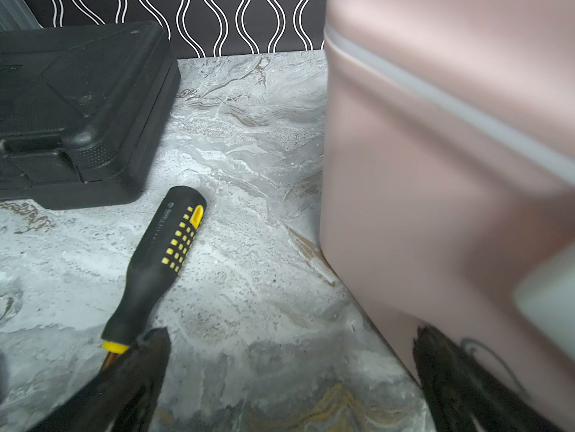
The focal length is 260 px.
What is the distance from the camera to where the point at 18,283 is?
17.8 cm

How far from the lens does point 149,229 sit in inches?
6.49

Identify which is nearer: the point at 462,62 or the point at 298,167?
the point at 462,62

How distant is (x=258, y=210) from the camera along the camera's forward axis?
19.8cm

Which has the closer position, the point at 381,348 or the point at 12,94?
the point at 381,348

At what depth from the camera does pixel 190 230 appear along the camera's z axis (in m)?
0.17

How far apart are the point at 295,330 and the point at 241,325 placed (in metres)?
0.03

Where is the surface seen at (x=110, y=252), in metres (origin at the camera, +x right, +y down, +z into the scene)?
(-0.123, 0.023, 0.188)

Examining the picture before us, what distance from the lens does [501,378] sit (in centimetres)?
7.6

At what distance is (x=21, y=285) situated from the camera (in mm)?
178

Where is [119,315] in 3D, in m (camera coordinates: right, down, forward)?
(-0.088, 0.048, 0.144)

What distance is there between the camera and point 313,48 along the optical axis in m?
0.38

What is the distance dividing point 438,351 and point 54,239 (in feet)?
0.81

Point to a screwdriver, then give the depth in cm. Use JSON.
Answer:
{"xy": [166, 250], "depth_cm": 15.7}

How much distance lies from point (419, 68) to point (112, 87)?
8.57 inches

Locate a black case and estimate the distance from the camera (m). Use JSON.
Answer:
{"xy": [40, 109], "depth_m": 0.175}

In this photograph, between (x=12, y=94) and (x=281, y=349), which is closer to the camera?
(x=281, y=349)

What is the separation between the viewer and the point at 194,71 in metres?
0.33

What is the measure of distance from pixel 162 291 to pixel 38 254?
0.11 meters
